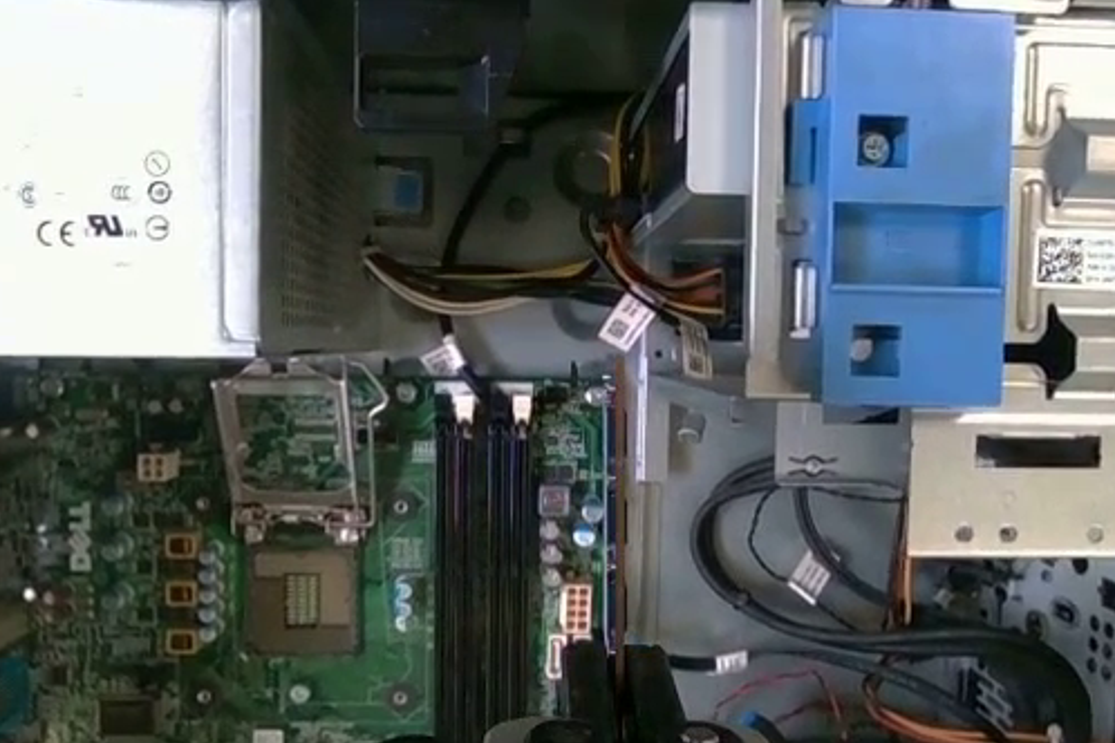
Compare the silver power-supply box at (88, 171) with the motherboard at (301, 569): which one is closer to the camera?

silver power-supply box

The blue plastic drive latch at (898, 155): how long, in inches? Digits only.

3.2

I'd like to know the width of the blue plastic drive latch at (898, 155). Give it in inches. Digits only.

1.7

